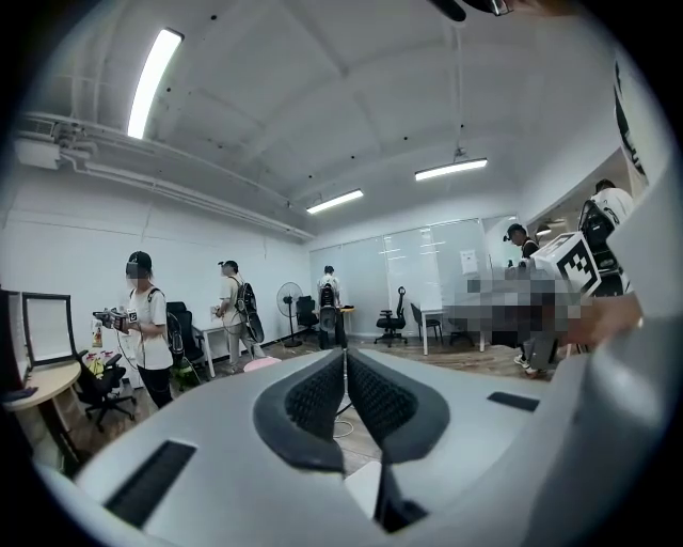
[INFO] estimated depth of pixel (x=343, y=153): 2.71 m
[INFO] farther one between pixel (x=362, y=256) and pixel (x=218, y=250): Pixel (x=362, y=256)
[INFO] pixel (x=398, y=204) depth from viewpoint: 3.51 m
[INFO] pixel (x=366, y=150) depth: 2.65 m
